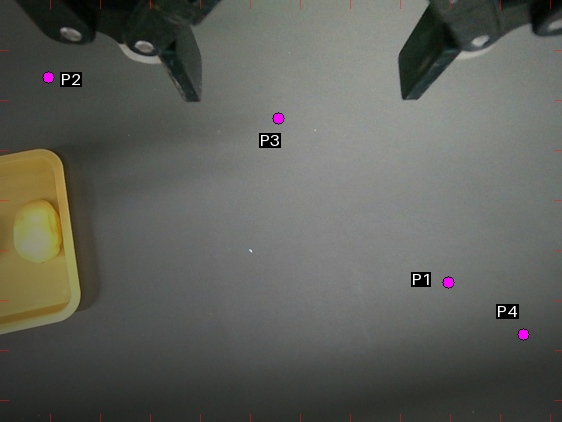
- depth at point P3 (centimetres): 57
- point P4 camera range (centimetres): 54
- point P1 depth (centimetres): 54
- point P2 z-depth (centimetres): 56
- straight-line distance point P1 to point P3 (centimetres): 38
